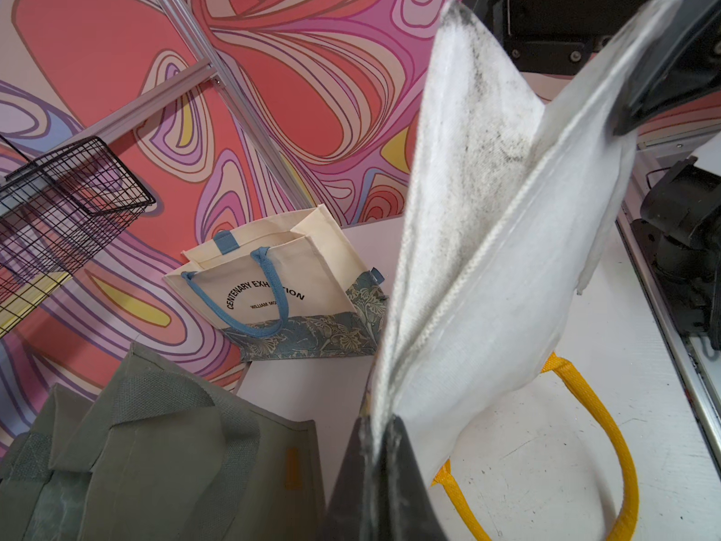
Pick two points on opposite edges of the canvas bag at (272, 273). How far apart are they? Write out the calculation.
True size ≈ 26.9 cm
Opposite edges: (261, 219), (289, 358)
Apparent size = √((289 - 261)² + (358 - 219)²) = 142 px
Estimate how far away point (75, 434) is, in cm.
27.8
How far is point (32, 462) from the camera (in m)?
0.280
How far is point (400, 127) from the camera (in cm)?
70.2
